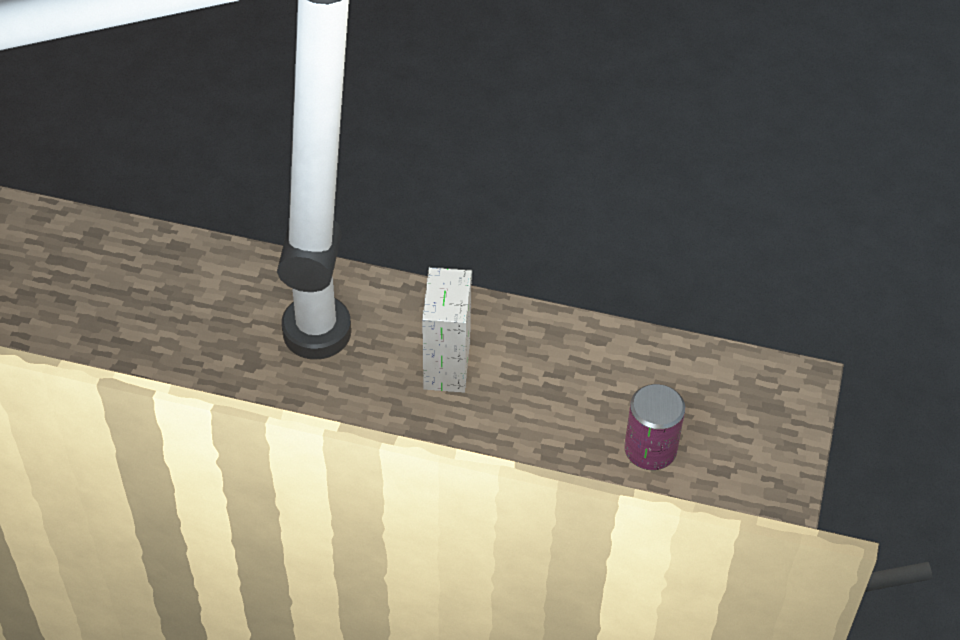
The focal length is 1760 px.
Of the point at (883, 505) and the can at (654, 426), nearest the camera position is the can at (654, 426).
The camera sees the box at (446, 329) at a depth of 2.40 m.
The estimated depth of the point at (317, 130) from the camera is 2.19 m.
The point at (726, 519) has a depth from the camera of 1.69 m.
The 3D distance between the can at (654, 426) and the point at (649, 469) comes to 0.10 m.
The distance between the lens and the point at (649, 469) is 2.43 m.
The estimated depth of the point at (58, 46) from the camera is 3.82 m.
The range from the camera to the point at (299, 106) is 2.17 m.
